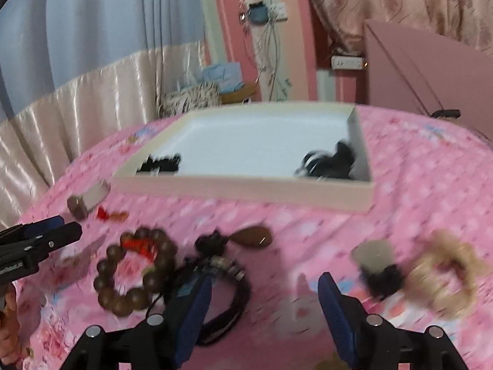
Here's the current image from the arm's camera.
<question>Work out which of the brown teardrop pendant at (254, 237) and the small black clip at (383, 279) is closer to the camera.</question>
<answer>The small black clip.</answer>
<question>How far into the scene is the beige scrunchie at (445, 273), counting from the camera? In centimetres, please.</question>
<answer>13.2 centimetres.</answer>
<question>what length is the brown teardrop pendant at (254, 237)
In centimetres, please.</question>
<answer>3.1 centimetres.</answer>
